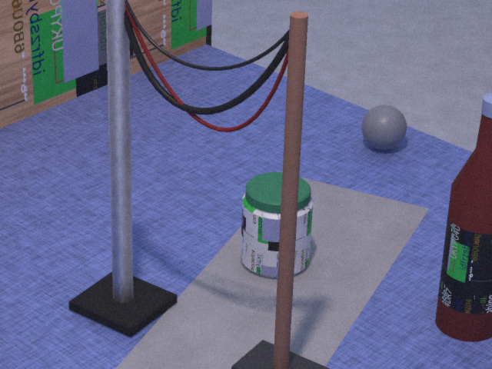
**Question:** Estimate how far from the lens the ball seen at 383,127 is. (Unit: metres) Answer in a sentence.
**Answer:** It's roughly 1.97 m from the lens.

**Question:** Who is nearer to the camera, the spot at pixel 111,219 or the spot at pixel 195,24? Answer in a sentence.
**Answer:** That's the spot at pixel 111,219.

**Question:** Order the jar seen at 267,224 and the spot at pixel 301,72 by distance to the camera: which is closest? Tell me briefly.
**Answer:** the spot at pixel 301,72

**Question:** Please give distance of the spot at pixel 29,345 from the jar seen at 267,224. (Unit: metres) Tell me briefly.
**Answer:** Approximately 0.32 m.

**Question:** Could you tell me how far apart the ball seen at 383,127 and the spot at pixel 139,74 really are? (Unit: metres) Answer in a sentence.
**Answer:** That's roughly 0.46 m.

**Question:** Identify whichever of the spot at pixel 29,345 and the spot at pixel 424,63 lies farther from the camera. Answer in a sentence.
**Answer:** The spot at pixel 424,63 sits farther back.

